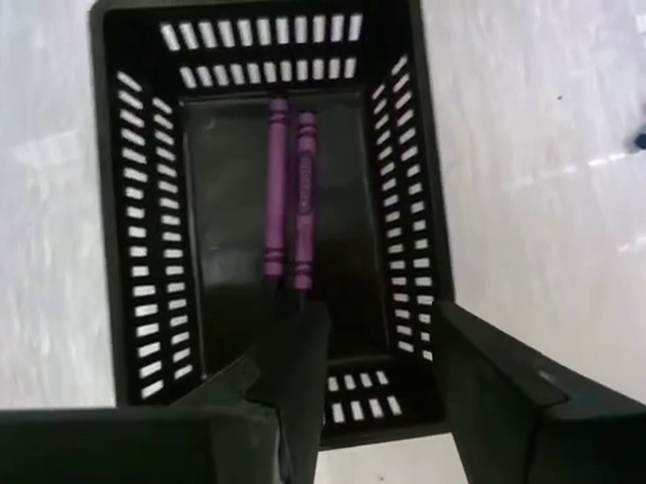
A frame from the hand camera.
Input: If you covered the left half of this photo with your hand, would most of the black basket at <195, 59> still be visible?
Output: no
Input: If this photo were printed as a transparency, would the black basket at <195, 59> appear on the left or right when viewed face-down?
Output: right
